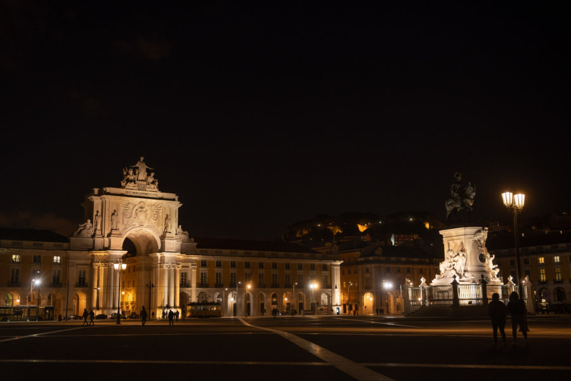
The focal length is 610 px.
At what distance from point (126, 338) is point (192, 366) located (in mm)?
13606

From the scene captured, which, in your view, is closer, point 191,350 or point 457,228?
point 191,350

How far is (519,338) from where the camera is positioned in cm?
2214

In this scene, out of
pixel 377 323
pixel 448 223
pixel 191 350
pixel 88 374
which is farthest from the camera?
pixel 448 223

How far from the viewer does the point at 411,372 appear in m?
13.2

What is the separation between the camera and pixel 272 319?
63656 mm

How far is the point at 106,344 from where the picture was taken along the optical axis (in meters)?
22.9

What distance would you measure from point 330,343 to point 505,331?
10418mm

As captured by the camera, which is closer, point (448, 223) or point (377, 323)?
point (377, 323)

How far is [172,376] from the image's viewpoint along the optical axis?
13055 millimetres

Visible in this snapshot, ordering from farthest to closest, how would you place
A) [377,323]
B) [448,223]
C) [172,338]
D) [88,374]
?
[448,223]
[377,323]
[172,338]
[88,374]

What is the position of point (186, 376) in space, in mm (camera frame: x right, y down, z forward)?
(-2084, 3934, 12945)

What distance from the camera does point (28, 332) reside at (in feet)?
114

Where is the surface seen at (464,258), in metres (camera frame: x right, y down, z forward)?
(13.17, 5.03, 45.19)

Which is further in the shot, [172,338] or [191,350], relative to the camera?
[172,338]

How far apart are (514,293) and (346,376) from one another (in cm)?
968

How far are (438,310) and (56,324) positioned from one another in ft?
109

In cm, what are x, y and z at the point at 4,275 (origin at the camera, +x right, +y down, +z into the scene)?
(-3662, 1102, 7975)

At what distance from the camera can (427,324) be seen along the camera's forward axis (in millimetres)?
35062

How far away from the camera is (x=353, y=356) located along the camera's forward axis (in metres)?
16.5

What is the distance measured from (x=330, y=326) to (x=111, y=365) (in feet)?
76.9

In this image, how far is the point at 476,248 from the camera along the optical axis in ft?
148

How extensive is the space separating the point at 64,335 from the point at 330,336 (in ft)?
45.3
